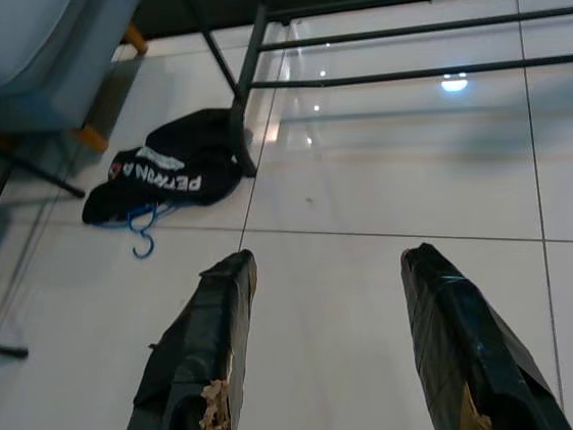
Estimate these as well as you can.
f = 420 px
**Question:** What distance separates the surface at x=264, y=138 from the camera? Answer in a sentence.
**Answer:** From the lens, the surface at x=264, y=138 is about 91.1 cm away.

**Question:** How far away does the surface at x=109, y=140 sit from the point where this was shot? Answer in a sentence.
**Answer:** From the viewpoint of this photo, the surface at x=109, y=140 is 104.0 cm away.

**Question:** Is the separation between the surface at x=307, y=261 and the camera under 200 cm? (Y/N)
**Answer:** Y

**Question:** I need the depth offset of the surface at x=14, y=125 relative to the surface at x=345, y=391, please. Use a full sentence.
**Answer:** The distance from the camera to the surface at x=14, y=125 minus the distance to the surface at x=345, y=391 comes out to 26.2 cm.

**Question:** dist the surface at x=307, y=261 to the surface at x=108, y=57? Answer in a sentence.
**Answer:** A straight line from the surface at x=307, y=261 to the surface at x=108, y=57 would be 65.1 cm long.

